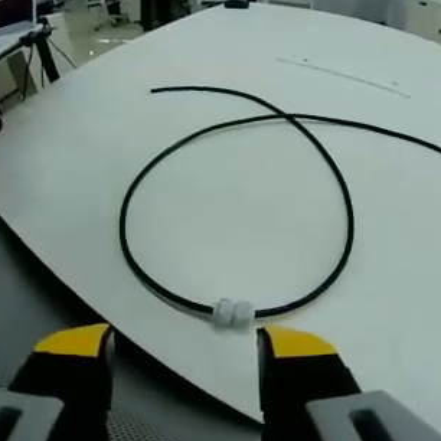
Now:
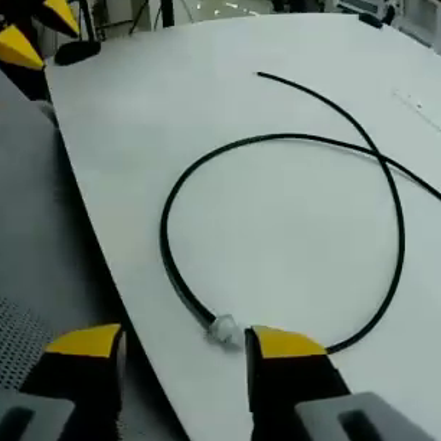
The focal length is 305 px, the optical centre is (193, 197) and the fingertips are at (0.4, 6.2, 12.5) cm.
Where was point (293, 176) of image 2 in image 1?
[219, 164]
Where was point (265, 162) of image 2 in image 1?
[191, 164]
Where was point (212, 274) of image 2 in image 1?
[189, 273]
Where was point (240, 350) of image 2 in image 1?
[247, 324]
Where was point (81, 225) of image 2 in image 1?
[52, 288]
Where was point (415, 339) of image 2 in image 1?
[392, 249]
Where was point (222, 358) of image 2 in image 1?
[236, 338]
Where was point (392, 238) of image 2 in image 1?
[329, 178]
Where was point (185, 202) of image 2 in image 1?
[136, 225]
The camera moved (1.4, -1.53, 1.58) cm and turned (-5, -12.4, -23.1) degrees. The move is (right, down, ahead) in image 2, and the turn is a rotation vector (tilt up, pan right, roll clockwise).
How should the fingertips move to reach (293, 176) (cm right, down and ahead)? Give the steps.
Match in image 1: (219, 164)
Lens distortion: small
Without the rotation = (219, 164) rotated by (5, 12.4, 23.1) degrees = (304, 163)
Parallax in y = 163 - 176 = -13 px
Pixels from centre = 163 - 197 = -34 px
Depth = (focal length * move down - pixels from centre * move ahead) / parallax = (305 * (-1.53) - (-34) * 1.58) / (-13) = (-466.65 - (-53.72)) / (-13) = -412.93 / (-13) = 31.8 cm
Right of the camera: about 10.8 cm
Down from the camera: about -2.2 cm
From the fingertips = (right, down, depth) - fingertips = (10.8, -2.2, 31.8) - (0.4, 6.2, 12.5) = (10.4, -8.4, 19.3) cm
Is that point where the fingertips would close? no
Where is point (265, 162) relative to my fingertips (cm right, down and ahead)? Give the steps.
Match in image 1: (191, 164)
Lens distortion: too large to triangulate
Depth: about 33.9 cm
Right of the camera: about 8.2 cm
Down from the camera: about -4.0 cm
From the fingertips = (right, down, depth) - fingertips = (8.2, -4.0, 33.9) - (0.4, 6.2, 12.5) = (7.8, -10.2, 21.4) cm
Is that point where the fingertips would close? no
